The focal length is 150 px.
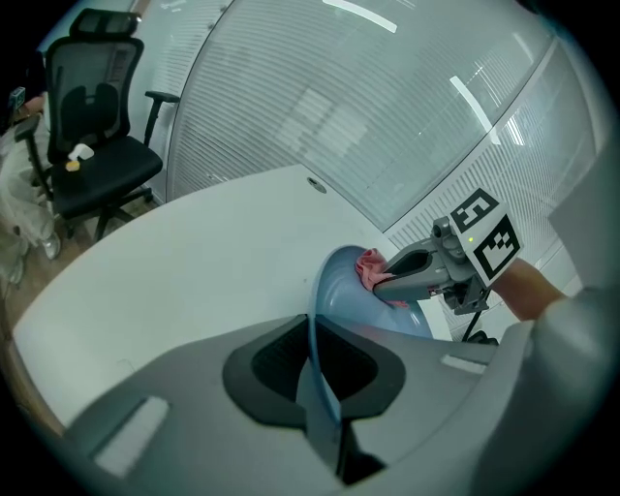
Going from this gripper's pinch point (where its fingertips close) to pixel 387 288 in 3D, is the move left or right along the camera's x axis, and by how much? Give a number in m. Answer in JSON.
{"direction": "right", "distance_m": 0.093}

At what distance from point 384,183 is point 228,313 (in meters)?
0.539

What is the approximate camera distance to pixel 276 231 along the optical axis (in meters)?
0.176

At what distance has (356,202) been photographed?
0.507 metres

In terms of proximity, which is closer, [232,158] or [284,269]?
[284,269]

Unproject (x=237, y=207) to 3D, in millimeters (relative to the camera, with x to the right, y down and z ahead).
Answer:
(-84, -45, 156)

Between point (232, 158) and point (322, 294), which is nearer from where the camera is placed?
point (322, 294)

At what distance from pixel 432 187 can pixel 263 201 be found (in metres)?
0.550

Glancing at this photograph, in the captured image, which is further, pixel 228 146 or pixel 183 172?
pixel 183 172

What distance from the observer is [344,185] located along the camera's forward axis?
0.485m

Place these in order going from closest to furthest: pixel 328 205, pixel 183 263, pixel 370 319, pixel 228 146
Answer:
1. pixel 183 263
2. pixel 370 319
3. pixel 328 205
4. pixel 228 146

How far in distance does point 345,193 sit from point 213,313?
51.2 cm

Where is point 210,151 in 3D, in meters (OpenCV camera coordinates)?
(-0.456, -0.434, 0.522)

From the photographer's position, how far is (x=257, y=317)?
103 mm

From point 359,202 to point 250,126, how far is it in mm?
504

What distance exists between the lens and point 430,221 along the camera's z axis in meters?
0.461

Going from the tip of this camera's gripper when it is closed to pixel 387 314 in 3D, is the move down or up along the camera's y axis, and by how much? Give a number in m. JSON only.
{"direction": "down", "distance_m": 0.047}

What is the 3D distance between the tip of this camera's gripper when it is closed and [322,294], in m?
0.039

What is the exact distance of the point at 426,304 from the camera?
0.388m

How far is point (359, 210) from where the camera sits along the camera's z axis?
1.678 ft

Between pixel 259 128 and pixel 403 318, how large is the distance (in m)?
0.687

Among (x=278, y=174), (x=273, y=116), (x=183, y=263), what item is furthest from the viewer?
(x=273, y=116)

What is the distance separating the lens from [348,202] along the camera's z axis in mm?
466

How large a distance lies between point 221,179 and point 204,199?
60.9 cm

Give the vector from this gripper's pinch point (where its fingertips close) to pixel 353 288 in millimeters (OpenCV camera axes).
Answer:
(47, 1, 71)

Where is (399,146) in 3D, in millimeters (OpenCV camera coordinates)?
(282, -317, 369)

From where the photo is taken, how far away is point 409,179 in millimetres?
416
